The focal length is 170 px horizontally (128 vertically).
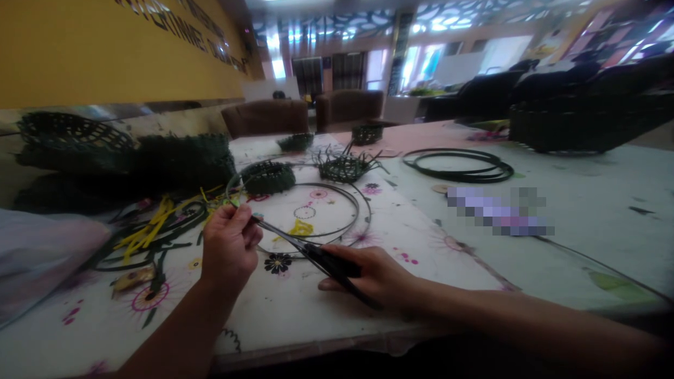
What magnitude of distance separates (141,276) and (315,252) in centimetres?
34.2

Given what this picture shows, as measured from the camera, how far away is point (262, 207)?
443mm

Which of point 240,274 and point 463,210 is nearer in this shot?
point 240,274

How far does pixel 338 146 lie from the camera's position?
89.5cm

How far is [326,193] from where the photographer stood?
50.2 cm

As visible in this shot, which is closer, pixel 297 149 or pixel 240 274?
pixel 240 274

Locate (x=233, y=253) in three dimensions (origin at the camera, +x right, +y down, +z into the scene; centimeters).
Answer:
(-11.7, 9.5, 17.1)

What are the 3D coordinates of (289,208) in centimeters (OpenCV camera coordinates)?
(-12.9, 6.8, 43.7)

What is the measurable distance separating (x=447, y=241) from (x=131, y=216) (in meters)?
0.79

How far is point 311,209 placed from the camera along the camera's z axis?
0.43 m

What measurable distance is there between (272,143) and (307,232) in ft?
2.79

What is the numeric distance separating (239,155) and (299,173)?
0.47m

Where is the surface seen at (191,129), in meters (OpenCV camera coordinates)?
(-1.027, -0.568, 1.041)

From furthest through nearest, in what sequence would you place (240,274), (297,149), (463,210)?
(297,149), (463,210), (240,274)

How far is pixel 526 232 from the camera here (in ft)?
1.34

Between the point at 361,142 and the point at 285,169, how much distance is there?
544 mm

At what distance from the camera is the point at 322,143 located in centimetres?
96.9

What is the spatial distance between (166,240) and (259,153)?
65.3 centimetres

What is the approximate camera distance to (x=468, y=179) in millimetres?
571

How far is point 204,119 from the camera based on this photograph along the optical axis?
121.1 cm

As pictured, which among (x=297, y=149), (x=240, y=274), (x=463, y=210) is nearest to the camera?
(x=240, y=274)

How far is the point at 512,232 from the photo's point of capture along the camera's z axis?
41.6 cm
